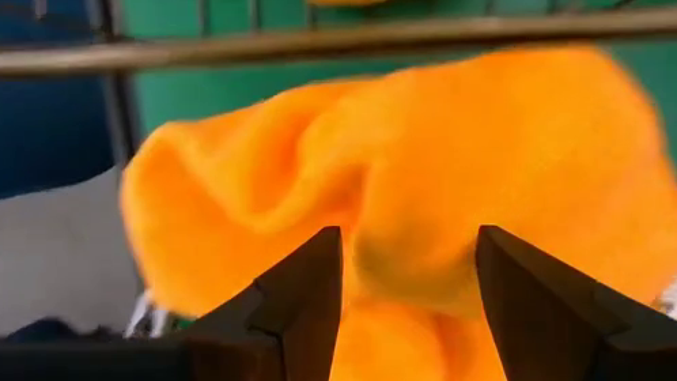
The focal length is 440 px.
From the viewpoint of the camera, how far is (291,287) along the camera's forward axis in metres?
0.073

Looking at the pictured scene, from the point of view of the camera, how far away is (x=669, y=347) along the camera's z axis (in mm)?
48

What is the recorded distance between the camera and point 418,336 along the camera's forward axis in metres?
0.126

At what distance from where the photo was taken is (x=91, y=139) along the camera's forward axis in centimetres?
40.5

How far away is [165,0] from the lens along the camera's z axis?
0.691ft

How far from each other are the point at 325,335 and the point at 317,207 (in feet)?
0.146

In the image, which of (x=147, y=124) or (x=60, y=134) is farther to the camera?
(x=60, y=134)

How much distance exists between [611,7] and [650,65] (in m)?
0.028

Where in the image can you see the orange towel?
(483,188)

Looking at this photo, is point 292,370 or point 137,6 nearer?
point 292,370

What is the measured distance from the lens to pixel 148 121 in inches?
8.79

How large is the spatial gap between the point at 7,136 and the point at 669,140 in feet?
1.487

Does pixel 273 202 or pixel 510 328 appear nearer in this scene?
pixel 510 328

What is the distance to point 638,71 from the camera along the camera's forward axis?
6.49 inches

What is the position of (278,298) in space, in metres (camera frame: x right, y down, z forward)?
(-0.009, 0.017, 0.070)

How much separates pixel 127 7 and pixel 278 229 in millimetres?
158

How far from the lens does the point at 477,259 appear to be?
108mm

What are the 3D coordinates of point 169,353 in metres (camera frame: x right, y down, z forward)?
(-0.013, 0.013, 0.037)
